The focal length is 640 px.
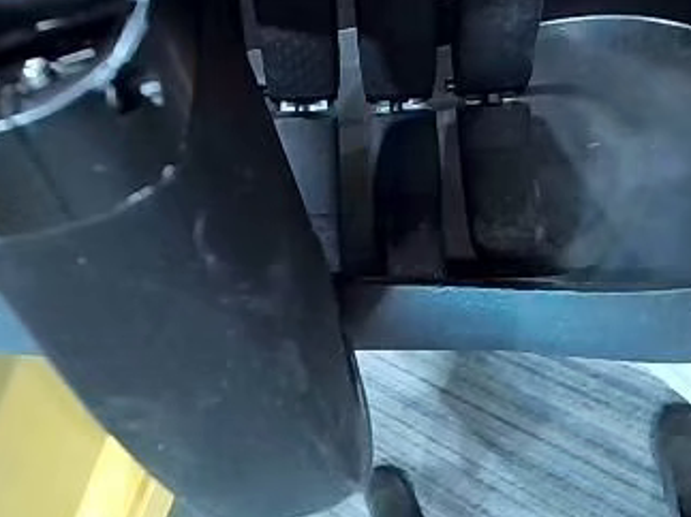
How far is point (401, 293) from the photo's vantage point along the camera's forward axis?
9.8 centimetres

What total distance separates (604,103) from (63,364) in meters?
0.15

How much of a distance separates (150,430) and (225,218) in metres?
0.03

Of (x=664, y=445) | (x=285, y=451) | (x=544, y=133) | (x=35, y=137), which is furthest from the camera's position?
(x=664, y=445)

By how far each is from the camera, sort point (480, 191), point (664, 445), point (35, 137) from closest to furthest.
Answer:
point (35, 137) → point (480, 191) → point (664, 445)

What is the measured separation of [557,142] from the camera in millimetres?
153

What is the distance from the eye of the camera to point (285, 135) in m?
0.12

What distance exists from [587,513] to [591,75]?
26.83 inches

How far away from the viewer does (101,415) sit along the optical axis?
3.06 inches

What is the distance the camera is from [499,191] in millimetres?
114

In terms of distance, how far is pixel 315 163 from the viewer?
12.0 cm

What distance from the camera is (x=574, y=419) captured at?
758 millimetres

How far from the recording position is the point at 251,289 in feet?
0.22

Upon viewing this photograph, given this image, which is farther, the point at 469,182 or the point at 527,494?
the point at 527,494

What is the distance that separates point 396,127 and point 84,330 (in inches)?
3.14

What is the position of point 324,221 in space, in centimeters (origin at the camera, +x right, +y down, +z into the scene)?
(-0.4, -0.7, 11.5)

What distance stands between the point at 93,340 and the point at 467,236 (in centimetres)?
7.0

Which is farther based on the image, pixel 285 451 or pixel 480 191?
pixel 480 191

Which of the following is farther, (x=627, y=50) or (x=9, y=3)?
(x=627, y=50)

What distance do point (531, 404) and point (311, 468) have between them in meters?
0.75

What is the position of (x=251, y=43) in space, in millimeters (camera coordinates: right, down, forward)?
(-17, -38, 112)

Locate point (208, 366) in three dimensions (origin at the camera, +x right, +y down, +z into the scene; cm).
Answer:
(-1.5, 1.1, 7.0)

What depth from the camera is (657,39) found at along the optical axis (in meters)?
0.19
